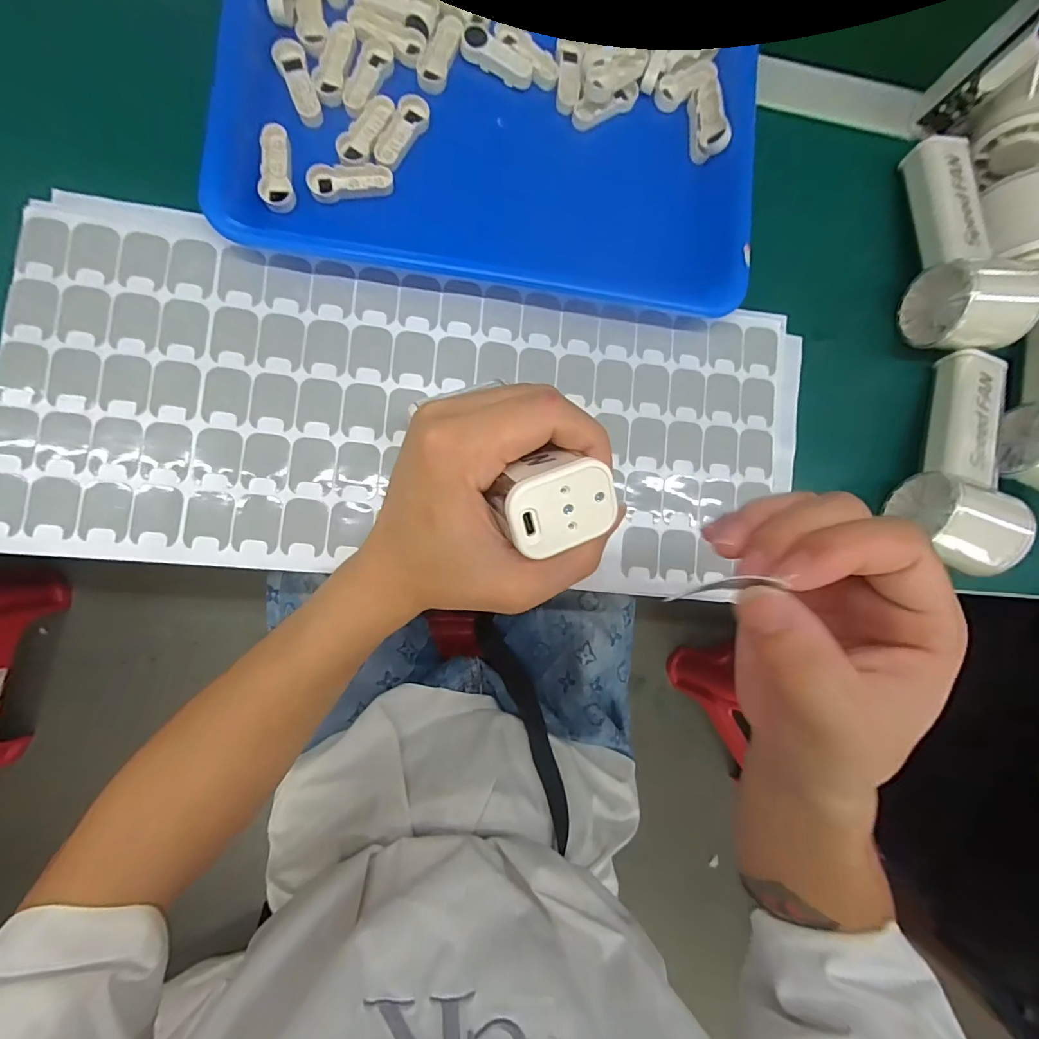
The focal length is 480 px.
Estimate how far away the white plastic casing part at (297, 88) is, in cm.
29.7
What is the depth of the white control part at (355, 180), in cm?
29.8
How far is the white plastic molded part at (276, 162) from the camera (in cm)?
29.1
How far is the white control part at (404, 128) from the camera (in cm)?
30.3
